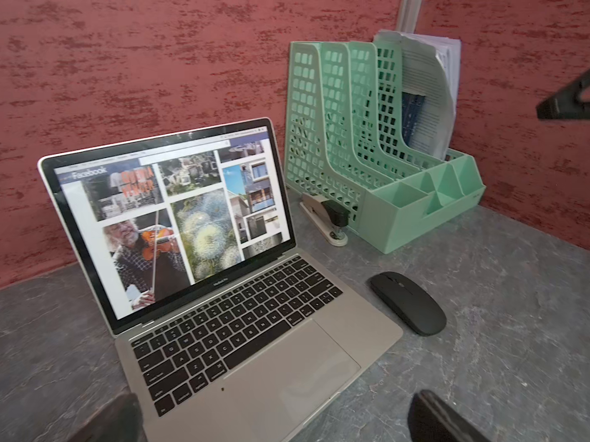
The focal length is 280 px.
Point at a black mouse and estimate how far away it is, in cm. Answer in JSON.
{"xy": [409, 301], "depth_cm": 39.5}
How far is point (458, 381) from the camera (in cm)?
32.8
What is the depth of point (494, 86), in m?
0.60
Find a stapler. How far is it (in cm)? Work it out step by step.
Position in the image: (329, 216)
Endpoints: (313, 195), (346, 236)
Apparent span = √((346 − 313)² + (236 − 195)²) = 53 px
Physical span ≈ 9.9 cm
Depth = focal length × physical span / apparent span = 280 × 9.9 / 53 = 52.3 cm
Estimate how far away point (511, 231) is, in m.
0.57
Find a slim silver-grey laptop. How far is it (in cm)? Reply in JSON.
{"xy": [245, 336], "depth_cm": 35.9}
